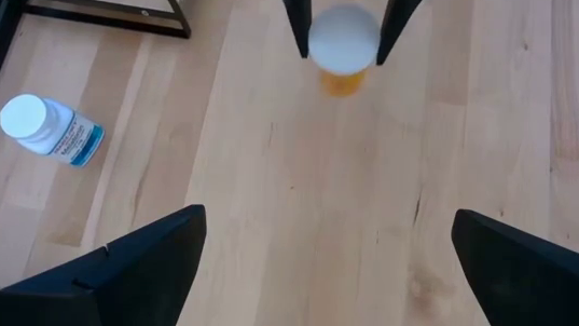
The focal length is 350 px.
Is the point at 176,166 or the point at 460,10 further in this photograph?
the point at 460,10

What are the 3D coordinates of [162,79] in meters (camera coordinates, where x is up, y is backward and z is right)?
(0.094, -0.395, -0.143)

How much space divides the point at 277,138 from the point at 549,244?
313 mm

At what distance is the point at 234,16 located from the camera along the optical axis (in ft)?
1.345

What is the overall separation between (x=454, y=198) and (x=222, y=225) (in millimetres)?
242

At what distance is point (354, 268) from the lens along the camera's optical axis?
0.346m

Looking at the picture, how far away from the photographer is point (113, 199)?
1.202 feet

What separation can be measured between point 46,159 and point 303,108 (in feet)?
0.921

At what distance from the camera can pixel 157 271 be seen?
79 mm

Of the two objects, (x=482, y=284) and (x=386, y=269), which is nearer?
(x=482, y=284)

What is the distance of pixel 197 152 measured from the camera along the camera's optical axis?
37.6 cm

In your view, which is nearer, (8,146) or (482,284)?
(482,284)

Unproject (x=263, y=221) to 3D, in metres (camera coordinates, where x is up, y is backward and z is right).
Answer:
(-0.060, -0.358, -0.026)

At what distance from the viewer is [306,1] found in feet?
0.659

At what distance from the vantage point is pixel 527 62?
39.2 cm

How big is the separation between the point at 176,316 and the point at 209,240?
274mm

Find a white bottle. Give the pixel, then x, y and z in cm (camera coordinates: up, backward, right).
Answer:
[50,128], at (3.0, -30.8, -20.9)

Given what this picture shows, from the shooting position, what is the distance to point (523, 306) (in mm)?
76
